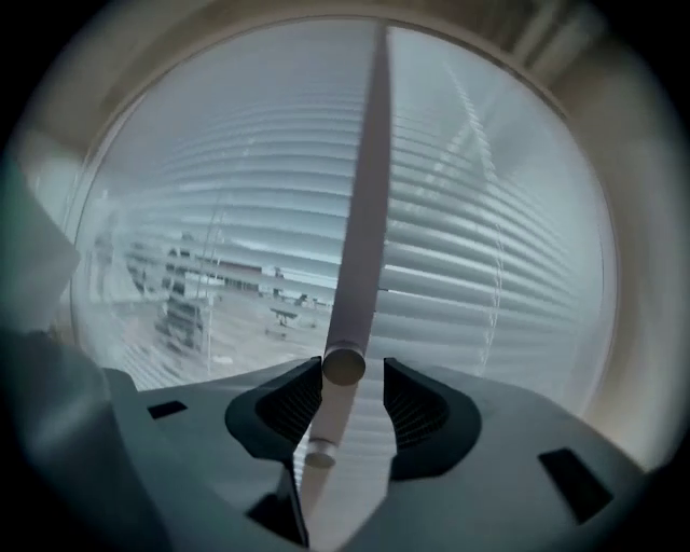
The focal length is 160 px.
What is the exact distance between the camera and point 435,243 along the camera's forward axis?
0.153 m

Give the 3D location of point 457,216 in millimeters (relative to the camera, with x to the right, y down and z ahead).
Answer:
(123, -64, 154)

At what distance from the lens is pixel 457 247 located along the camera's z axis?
0.153 metres

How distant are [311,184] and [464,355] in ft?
0.820

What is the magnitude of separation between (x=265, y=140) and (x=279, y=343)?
249 millimetres

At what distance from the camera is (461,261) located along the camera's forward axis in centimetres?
15.2

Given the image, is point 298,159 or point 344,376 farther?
point 298,159

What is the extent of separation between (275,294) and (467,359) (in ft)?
0.725

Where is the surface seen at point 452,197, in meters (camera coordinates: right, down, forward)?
(0.119, -0.086, 0.155)

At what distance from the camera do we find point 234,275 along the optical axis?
160 mm

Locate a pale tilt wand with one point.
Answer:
(362, 248)

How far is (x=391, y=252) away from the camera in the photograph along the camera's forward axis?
6.01 inches

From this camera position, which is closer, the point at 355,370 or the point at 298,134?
the point at 355,370

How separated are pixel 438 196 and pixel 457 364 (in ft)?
0.611

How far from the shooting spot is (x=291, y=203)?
0.160m

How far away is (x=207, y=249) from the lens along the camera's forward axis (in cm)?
16.1

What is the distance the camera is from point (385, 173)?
11.9cm
